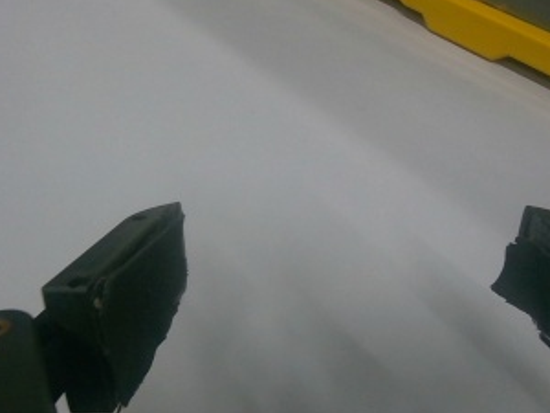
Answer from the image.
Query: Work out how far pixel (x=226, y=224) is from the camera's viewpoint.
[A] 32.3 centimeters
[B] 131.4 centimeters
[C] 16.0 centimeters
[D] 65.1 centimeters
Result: C
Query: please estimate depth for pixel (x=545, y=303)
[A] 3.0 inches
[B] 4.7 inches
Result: A
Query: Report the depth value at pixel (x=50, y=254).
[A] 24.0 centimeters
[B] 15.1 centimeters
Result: B
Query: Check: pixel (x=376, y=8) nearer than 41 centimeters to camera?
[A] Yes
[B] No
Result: A
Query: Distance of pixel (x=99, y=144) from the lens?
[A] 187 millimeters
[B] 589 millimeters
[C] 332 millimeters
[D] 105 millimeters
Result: A
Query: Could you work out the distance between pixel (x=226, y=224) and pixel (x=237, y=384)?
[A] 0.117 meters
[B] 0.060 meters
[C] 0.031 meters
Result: B
